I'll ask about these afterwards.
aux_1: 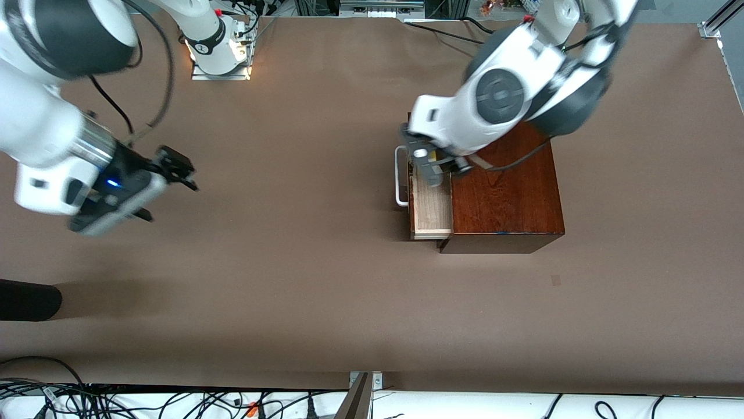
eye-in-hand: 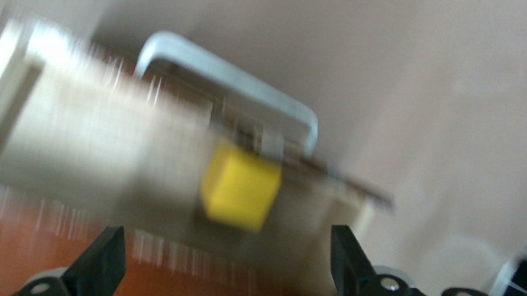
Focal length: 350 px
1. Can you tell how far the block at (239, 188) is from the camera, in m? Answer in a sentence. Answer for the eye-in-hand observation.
In camera coordinates, the block at (239, 188) has a depth of 0.295 metres.
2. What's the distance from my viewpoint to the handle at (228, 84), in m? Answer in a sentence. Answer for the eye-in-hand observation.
The distance from the camera to the handle at (228, 84) comes out to 0.441 metres.
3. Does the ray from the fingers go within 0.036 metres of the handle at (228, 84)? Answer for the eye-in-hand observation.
no
